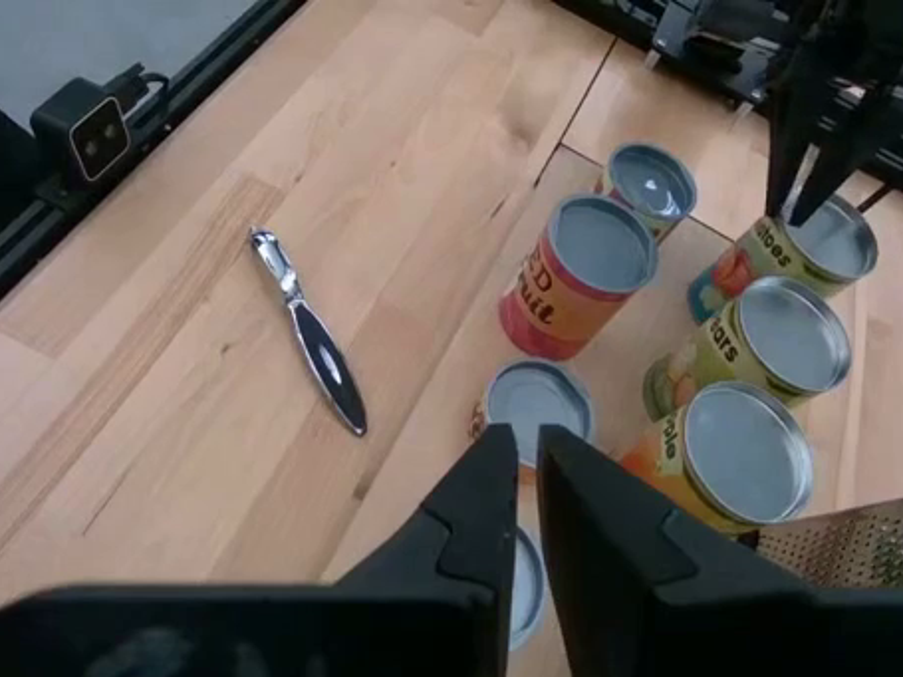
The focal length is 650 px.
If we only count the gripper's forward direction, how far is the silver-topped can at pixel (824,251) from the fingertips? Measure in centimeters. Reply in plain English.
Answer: To be level with the silver-topped can at pixel (824,251), the gripper must still advance 26.9 centimeters.
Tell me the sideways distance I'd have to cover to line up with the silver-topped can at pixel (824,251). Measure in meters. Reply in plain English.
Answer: Taken left-right from the claw, the silver-topped can at pixel (824,251) is located 0.197 meters right.
